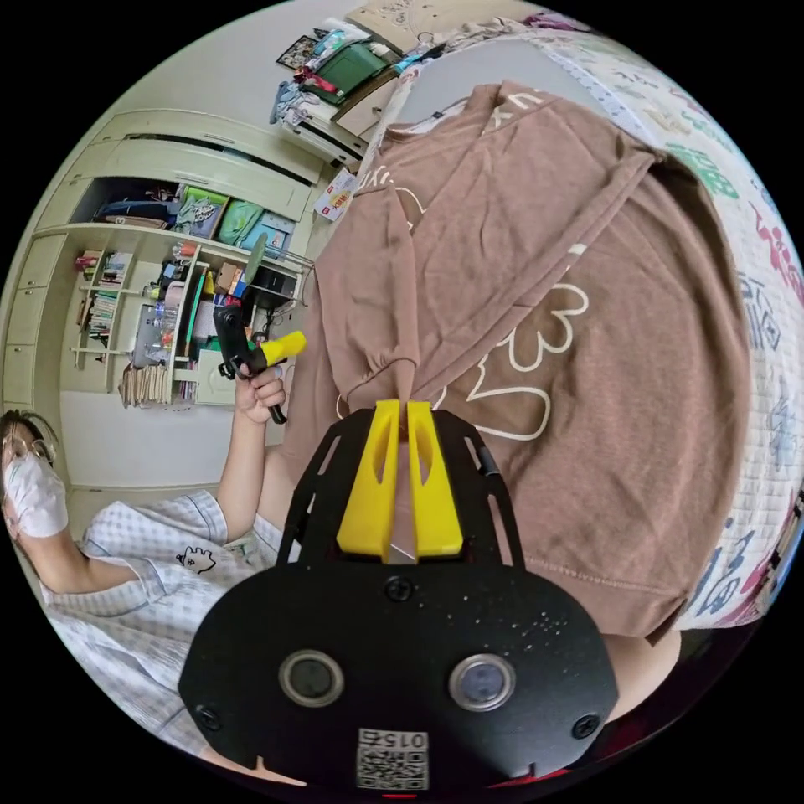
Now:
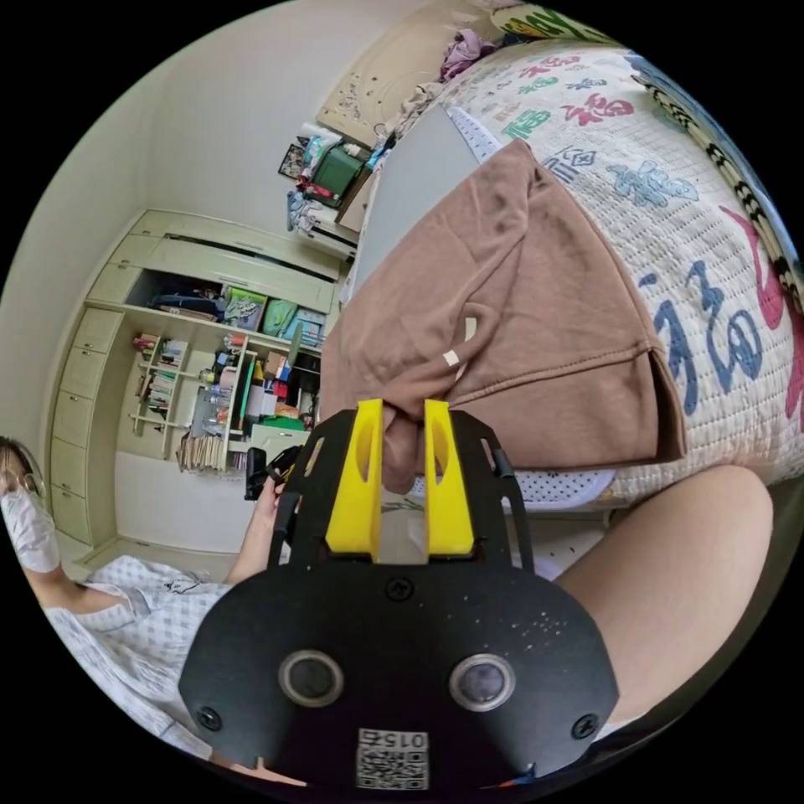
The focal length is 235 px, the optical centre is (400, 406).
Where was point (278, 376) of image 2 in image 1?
[231, 292]
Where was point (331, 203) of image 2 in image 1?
[331, 99]
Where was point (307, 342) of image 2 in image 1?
[270, 254]
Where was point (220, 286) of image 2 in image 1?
[176, 185]
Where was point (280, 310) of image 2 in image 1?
[243, 213]
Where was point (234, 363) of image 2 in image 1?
[182, 277]
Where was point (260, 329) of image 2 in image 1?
[216, 236]
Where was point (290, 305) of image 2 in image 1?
[254, 208]
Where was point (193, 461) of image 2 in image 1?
[136, 396]
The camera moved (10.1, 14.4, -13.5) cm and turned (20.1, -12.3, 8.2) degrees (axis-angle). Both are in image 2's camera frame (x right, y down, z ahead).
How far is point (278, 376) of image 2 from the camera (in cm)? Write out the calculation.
Match in image 1: (231, 292)
Lens distortion: too large to triangulate
Depth by eye ≈ 196.3 cm
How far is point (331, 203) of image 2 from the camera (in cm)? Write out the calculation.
Match in image 1: (331, 99)
Lens distortion: too large to triangulate
Depth by eye ≈ 145.9 cm
